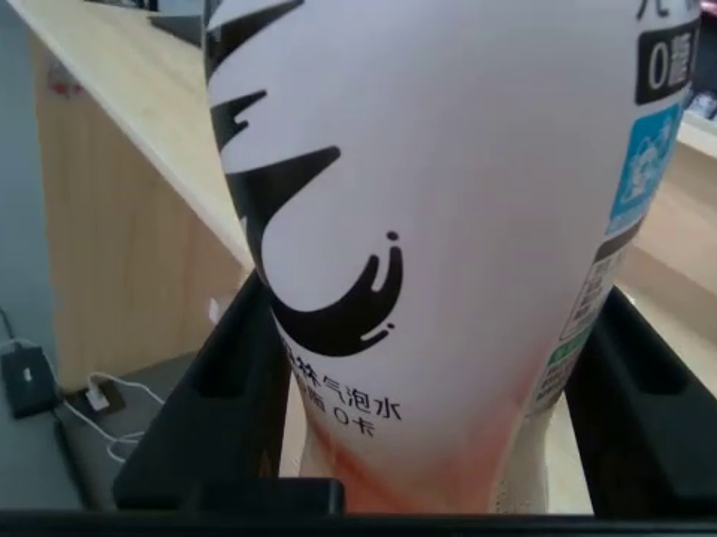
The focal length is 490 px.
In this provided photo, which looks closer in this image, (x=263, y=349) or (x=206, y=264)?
(x=263, y=349)

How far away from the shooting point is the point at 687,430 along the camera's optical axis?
0.227 feet

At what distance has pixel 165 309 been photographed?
4.487ft

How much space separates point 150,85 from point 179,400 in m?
0.707

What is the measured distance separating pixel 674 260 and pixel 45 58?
3.462ft

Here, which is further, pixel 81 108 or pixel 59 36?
pixel 81 108

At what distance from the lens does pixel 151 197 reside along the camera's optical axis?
115.6cm

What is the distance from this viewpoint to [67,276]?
3.756 feet

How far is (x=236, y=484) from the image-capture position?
2.62 inches

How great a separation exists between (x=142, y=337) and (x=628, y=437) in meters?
1.453

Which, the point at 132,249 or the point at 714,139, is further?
the point at 132,249

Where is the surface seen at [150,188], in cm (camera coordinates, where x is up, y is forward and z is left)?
(18.2, 114.2, 46.9)

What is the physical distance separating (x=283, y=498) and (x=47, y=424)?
4.835 ft

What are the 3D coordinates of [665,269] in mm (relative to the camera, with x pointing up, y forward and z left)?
(-1, 633, -415)

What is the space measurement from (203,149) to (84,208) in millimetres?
657

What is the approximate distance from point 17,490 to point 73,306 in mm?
419

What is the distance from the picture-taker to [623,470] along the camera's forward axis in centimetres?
7.5

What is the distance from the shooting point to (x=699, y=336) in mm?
521

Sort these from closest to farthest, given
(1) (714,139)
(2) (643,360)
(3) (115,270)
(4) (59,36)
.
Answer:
(2) (643,360), (1) (714,139), (4) (59,36), (3) (115,270)

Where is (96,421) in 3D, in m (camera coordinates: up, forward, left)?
(-0.397, 1.308, 0.674)

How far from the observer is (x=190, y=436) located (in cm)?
7.6

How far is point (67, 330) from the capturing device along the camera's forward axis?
48.20 inches

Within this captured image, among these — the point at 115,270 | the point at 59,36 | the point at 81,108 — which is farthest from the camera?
the point at 115,270
